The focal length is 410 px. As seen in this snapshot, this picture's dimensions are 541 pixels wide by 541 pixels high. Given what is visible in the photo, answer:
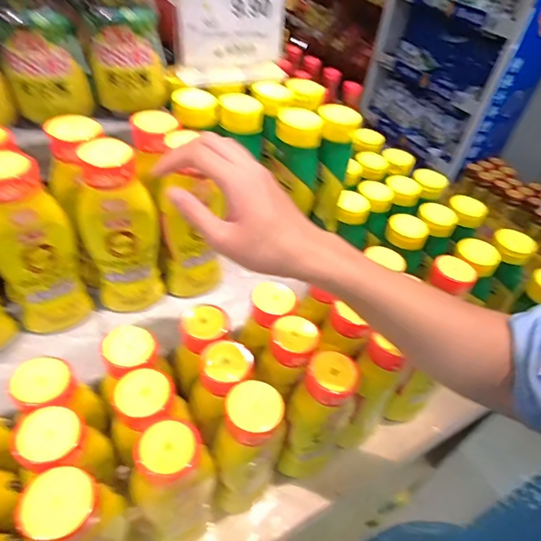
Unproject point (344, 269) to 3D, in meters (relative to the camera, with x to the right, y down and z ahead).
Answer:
(0.061, -0.001, 0.336)

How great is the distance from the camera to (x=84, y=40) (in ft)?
1.487

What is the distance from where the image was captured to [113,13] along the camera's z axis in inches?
17.08

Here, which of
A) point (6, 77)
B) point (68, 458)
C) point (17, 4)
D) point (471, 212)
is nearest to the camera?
point (68, 458)

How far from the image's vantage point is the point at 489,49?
5.069 ft

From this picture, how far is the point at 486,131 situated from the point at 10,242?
170.2 centimetres

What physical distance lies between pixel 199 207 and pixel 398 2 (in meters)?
1.822

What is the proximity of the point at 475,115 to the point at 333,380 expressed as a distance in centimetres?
153.9

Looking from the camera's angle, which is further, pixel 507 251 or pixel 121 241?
pixel 507 251

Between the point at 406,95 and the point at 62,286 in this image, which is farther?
the point at 406,95

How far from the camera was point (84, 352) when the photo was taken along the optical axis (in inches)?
19.69

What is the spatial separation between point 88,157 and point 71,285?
0.164 metres

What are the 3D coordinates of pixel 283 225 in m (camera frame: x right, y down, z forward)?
(0.010, -0.035, 0.320)

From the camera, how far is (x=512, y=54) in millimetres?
1435

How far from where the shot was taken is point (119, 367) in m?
0.405

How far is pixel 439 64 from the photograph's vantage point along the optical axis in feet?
5.755

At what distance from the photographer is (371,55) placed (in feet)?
6.073

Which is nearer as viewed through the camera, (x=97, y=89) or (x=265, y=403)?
(x=265, y=403)

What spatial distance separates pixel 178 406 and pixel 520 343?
0.326m

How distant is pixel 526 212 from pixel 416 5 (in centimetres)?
91.0

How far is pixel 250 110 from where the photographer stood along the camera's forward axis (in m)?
0.547

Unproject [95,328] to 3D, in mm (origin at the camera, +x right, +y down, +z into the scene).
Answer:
(-223, 74, 525)

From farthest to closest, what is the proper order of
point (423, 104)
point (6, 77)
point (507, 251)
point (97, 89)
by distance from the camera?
point (423, 104)
point (507, 251)
point (97, 89)
point (6, 77)
